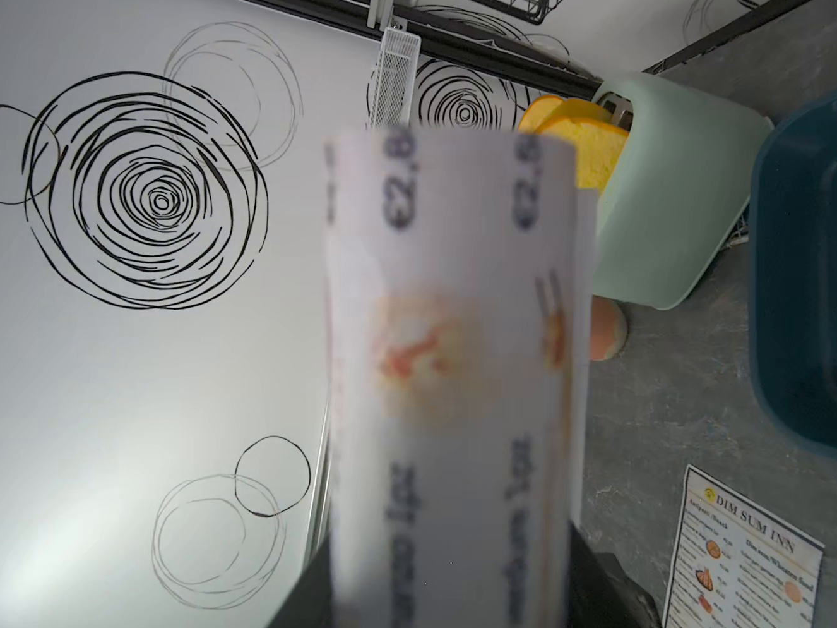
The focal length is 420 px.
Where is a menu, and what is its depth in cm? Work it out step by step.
Pixel: (746, 562)
Opposite edges: (674, 557), (817, 578)
Apparent size = √((817 − 674)² + (578 − 557)²) = 145 px
Physical size ≈ 14.6 cm
Distance = focal length × physical size / apparent size = 420 × 14.6 / 145 = 42.3 cm
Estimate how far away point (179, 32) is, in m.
0.613
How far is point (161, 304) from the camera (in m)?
0.628
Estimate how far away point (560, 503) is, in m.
0.070
